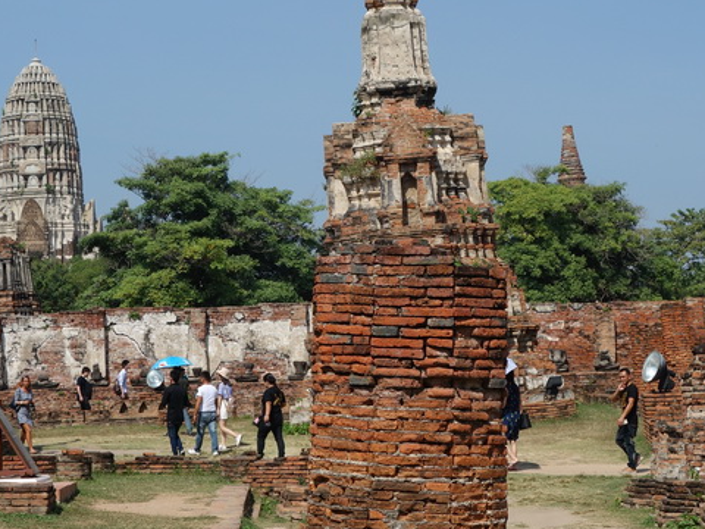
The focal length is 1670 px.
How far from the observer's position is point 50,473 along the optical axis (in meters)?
16.1

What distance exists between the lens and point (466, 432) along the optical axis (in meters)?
8.53

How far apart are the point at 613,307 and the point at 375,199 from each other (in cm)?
699

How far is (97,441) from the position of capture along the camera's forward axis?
2331cm

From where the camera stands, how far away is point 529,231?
42.8 meters

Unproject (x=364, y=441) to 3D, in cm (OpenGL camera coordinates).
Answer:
(6, -90, -854)

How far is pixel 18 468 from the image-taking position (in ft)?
46.9

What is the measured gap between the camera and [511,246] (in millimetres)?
41987

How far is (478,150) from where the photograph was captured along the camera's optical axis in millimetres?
28597

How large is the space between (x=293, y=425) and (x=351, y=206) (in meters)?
4.94

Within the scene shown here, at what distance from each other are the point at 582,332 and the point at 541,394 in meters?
6.91

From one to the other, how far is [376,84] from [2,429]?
52.4 feet

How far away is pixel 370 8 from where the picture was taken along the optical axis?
29171mm

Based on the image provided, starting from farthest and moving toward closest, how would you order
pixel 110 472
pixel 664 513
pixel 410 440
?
1. pixel 110 472
2. pixel 664 513
3. pixel 410 440

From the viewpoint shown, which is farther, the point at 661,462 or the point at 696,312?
the point at 696,312

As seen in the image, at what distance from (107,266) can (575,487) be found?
3129 cm

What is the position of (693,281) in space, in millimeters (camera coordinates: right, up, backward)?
(10056, -493, -49352)

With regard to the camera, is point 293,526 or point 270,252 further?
point 270,252

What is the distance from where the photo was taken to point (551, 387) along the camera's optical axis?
2548 centimetres

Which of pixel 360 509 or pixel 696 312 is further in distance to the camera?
pixel 696 312

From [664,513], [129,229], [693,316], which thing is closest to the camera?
[664,513]

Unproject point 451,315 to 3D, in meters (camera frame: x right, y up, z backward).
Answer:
(0.50, -0.26, -8.47)

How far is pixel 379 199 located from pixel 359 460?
18.7 m
